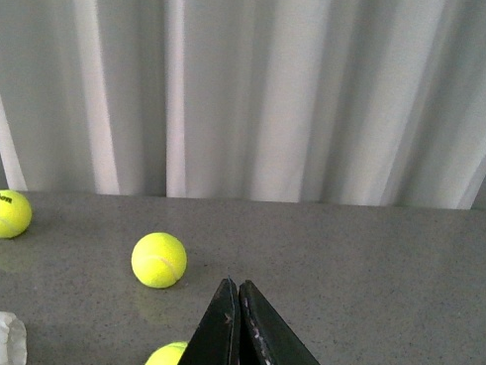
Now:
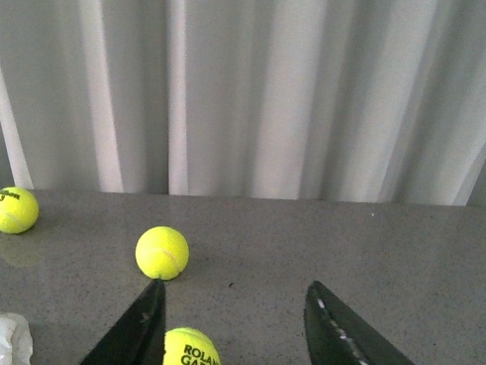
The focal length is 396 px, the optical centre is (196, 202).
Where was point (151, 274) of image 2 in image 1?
[148, 282]
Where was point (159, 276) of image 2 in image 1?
[156, 284]
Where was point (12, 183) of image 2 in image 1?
[5, 185]
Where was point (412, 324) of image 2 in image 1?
[417, 335]
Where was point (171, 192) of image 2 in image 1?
[169, 195]
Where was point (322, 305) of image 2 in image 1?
on the gripper
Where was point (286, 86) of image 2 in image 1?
[287, 87]
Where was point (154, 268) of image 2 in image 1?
[151, 276]
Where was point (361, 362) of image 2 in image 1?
on the gripper
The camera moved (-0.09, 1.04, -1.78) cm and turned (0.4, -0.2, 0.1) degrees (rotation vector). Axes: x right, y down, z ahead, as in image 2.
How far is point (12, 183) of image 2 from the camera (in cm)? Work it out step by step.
Same point in image 1: (5, 185)
Lens distortion: small
Corrected for the turn = (5, 185) rotated by (-0.4, 0.2, -0.1) degrees = (7, 188)
Shift in x = 7 - 12 = -5 px, too small to triangulate
Depth by eye: about 75.3 cm
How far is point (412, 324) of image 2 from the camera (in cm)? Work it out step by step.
Same point in image 1: (417, 335)
Lens distortion: small
Corrected for the turn = (417, 335) rotated by (-0.4, 0.2, -0.1) degrees = (420, 338)
Shift in y = 338 - 324 = 14 px
Pixels from centre = 338 - 202 = 136 px
Depth = (focal length * move down - pixels from centre * move ahead) / shift = (396 * 1.04 - 136 * (-1.78)) / 14 = (411.84 - (-242.08)) / 14 = 653.92 / 14 = 46.7 cm
